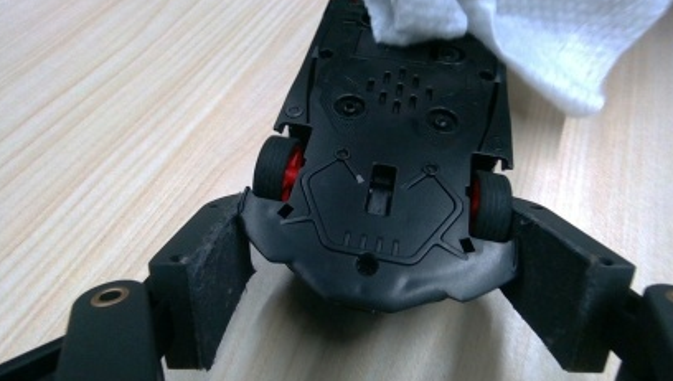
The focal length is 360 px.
The scene depth at the black toy car at [393, 160] is 3 in.
The estimated depth of the spot at [43, 33] from the camera is 8 in.
Checking the spot at [314, 56] against the spot at [393, 299], the farther from the camera turns out to be the spot at [314, 56].
